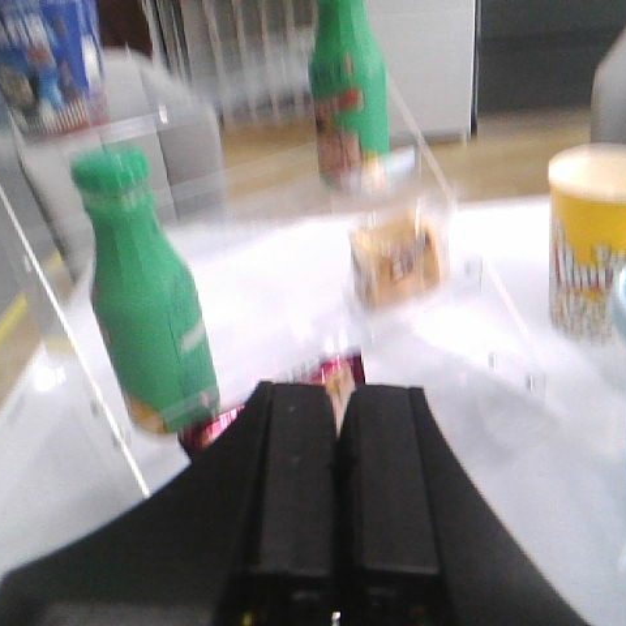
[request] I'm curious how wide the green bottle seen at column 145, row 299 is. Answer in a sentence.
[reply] Width-wise, the green bottle seen at column 145, row 299 comes in at 6.1 cm.
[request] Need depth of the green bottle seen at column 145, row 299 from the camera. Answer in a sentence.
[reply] Looking through the camera, the green bottle seen at column 145, row 299 is about 39.3 cm away.
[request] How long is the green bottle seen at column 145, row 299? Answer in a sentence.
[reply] The real-world length of the green bottle seen at column 145, row 299 comes to approximately 18.9 cm.
